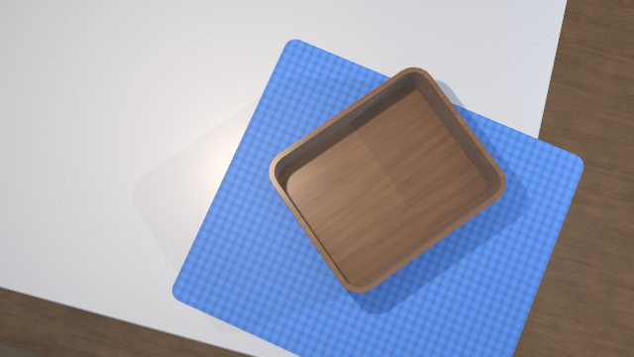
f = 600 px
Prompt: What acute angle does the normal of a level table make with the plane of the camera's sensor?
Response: Approx. 81 degrees

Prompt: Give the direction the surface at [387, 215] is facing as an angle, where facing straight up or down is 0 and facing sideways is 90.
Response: Approx. 0 degrees

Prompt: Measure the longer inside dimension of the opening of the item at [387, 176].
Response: Approx. 9.1 in

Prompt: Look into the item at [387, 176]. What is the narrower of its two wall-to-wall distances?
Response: Approx. 7.4 in

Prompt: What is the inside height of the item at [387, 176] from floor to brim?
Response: Approx. 2.4 in

